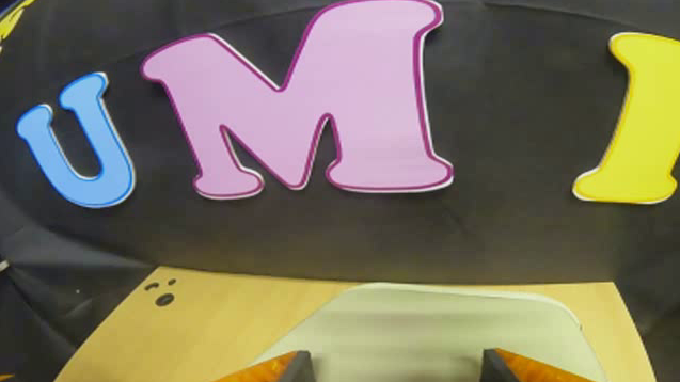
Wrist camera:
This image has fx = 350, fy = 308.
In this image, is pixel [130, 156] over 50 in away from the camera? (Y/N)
N
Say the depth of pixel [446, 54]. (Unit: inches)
11.8 in
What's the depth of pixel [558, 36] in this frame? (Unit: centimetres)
25.3 cm
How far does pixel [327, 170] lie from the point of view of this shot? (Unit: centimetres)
42.3 cm
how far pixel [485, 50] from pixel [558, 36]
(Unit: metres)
0.082 m
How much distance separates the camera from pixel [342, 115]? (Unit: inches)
14.5 in
